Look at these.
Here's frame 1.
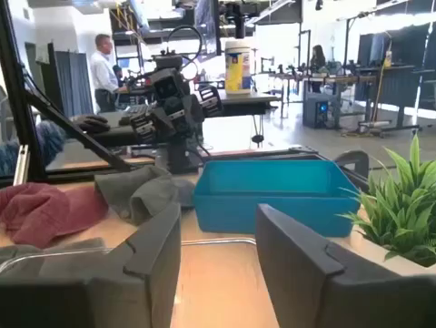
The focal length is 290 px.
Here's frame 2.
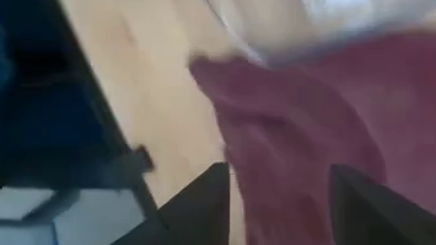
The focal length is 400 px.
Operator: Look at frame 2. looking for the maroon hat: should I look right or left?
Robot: right
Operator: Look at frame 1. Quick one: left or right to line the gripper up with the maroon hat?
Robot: left
